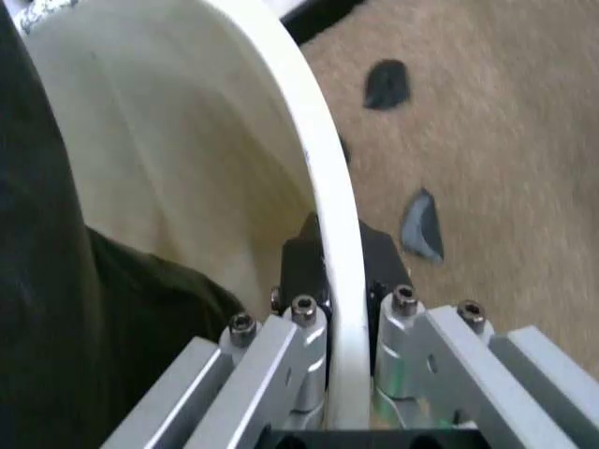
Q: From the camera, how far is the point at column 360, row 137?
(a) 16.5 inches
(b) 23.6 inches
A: a
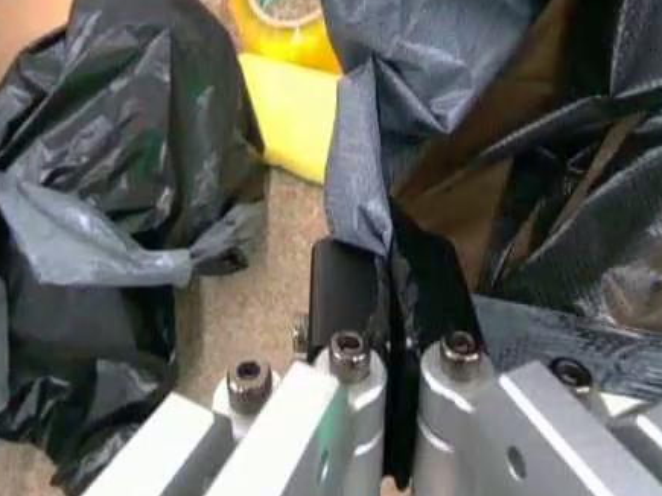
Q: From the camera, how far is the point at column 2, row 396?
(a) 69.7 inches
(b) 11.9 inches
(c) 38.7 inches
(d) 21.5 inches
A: b
